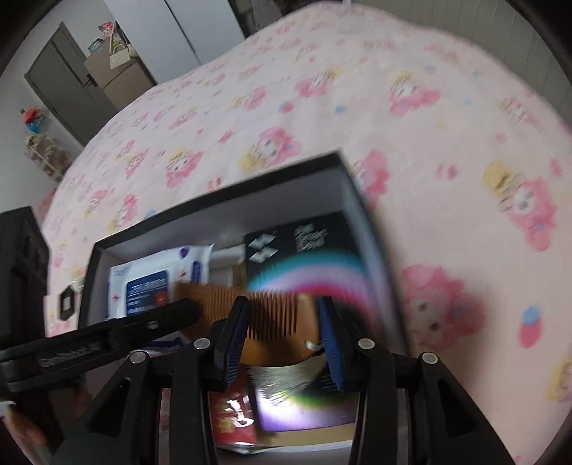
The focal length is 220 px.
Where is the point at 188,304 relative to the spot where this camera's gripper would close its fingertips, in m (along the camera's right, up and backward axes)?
(-0.064, -0.003, -0.003)

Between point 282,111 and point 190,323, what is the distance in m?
0.345

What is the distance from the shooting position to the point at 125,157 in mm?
463

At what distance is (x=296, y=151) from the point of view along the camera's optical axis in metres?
0.283

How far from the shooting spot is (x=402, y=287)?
166 millimetres

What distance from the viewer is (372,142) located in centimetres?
23.4

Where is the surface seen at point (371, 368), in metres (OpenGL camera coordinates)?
(0.029, -0.041, -0.061)

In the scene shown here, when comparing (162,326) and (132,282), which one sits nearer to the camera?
(162,326)

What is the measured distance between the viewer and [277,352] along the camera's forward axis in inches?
4.46

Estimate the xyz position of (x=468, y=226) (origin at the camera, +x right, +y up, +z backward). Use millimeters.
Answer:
(161, 15, -141)

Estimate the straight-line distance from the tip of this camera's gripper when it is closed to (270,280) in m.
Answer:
0.058

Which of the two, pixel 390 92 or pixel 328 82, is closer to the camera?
pixel 390 92

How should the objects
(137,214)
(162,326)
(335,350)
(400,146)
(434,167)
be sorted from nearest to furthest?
(335,350), (162,326), (434,167), (400,146), (137,214)

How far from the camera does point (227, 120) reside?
0.374 m

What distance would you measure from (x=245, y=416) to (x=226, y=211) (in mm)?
172

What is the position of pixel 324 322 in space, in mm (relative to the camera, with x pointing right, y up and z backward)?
(20, -37, -99)

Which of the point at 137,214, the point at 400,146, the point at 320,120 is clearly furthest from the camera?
the point at 137,214

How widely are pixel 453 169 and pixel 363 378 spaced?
0.703 feet

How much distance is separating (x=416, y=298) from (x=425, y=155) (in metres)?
0.152

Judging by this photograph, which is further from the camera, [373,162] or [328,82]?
[328,82]

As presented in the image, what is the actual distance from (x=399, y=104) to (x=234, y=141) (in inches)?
10.34

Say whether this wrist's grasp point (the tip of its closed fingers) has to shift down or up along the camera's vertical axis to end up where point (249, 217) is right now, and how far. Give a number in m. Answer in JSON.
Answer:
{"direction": "up", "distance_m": 0.061}

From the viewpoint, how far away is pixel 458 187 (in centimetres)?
15.6

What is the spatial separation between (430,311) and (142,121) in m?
0.886

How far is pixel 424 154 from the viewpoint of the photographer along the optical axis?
0.189 m

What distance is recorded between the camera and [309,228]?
0.199 metres

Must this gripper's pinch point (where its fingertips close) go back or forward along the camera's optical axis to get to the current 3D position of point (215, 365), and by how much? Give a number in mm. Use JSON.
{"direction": "back", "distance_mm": 61}
